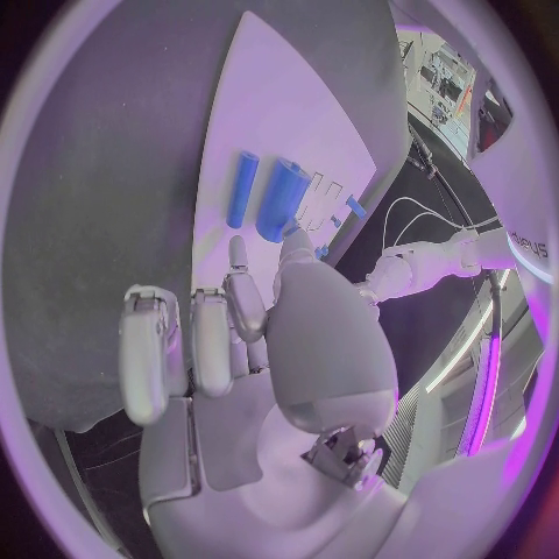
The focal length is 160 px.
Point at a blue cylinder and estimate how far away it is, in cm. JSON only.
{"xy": [288, 185], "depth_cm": 11.5}
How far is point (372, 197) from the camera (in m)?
0.430
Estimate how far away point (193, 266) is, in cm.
14.1
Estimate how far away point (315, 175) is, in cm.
15.2
